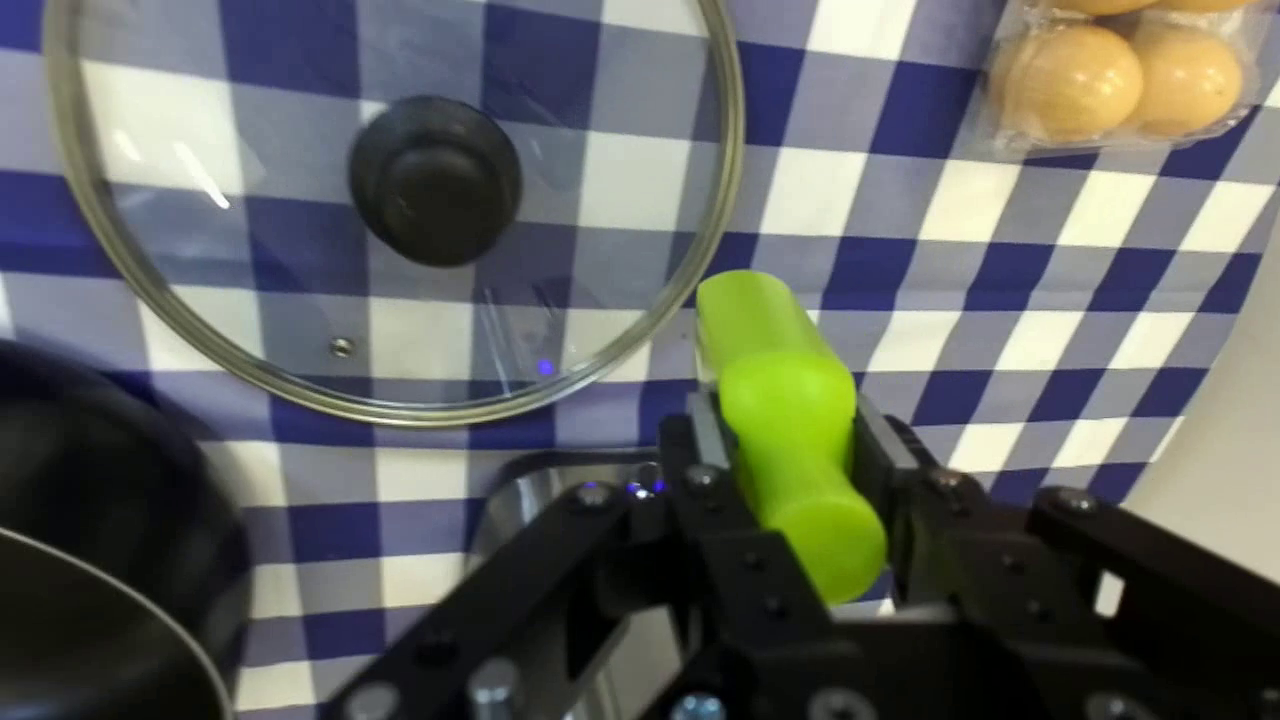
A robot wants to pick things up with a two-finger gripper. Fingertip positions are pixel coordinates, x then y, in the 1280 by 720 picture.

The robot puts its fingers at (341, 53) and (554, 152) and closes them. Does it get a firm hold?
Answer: No

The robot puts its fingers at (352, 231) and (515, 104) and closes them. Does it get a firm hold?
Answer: Yes

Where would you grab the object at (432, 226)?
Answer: [[319, 170], [540, 168]]

